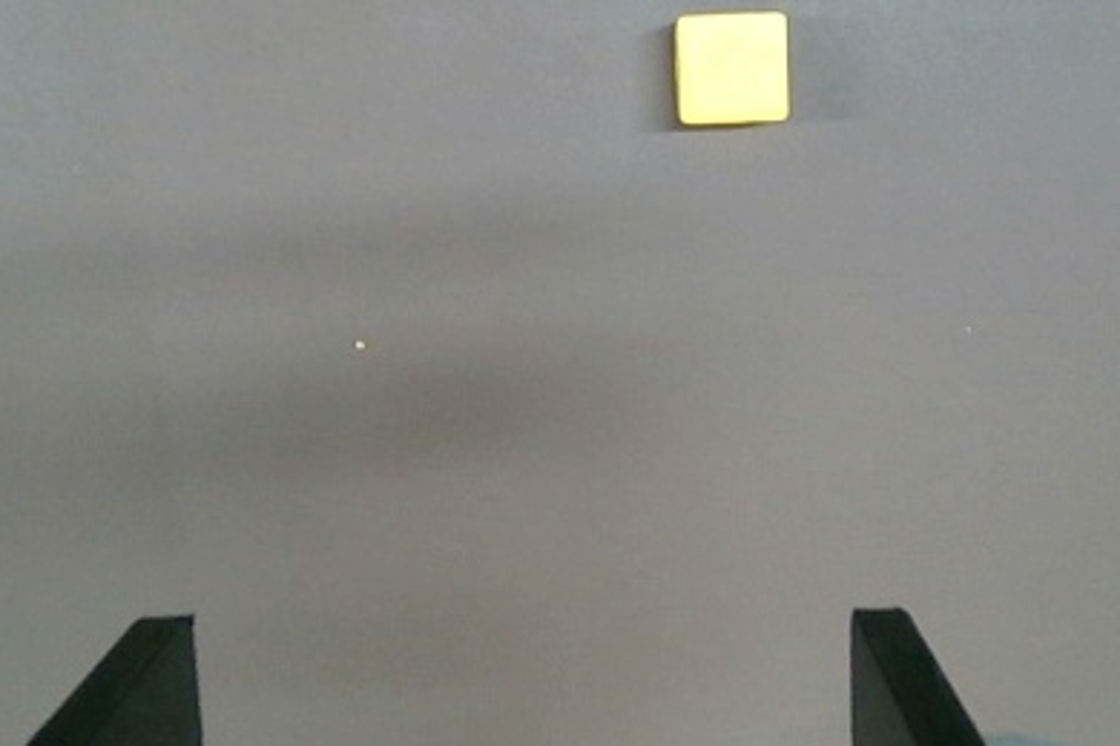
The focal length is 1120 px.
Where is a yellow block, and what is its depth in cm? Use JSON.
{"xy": [728, 53], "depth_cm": 50.0}
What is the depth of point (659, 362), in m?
0.574
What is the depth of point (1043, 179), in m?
0.552
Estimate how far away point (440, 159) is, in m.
0.565
